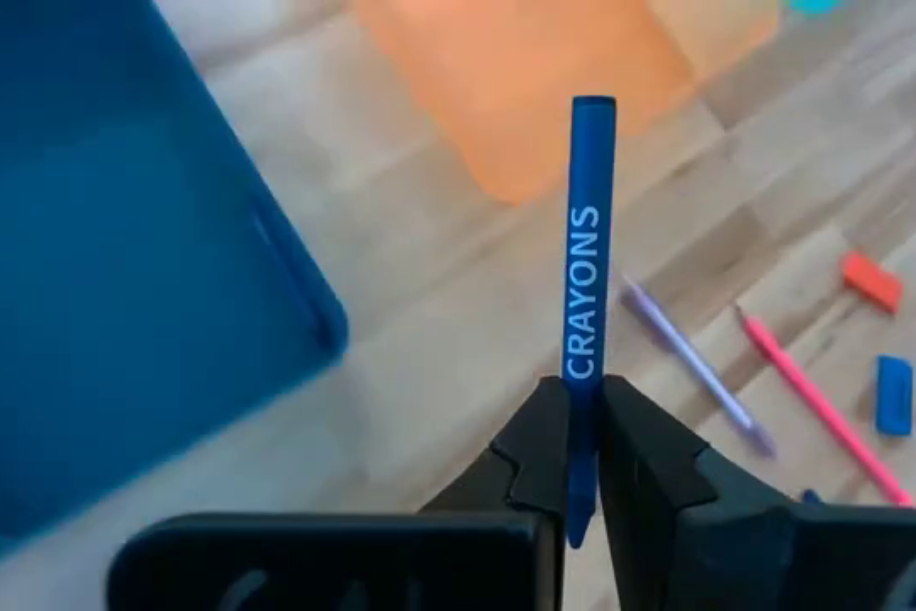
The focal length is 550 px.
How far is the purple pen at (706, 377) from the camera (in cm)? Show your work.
True size ≈ 14.3 cm
Edges: (620, 278), (774, 454)
Apparent size = sqrt((774 - 620)^2 + (454 - 278)^2) = 234 px
Distance = focal length * true size / apparent size = 550 * 14.3 / 234 = 33.6 cm
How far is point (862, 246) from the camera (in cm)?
37.3
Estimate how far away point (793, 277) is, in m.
0.356
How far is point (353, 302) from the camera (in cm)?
28.8
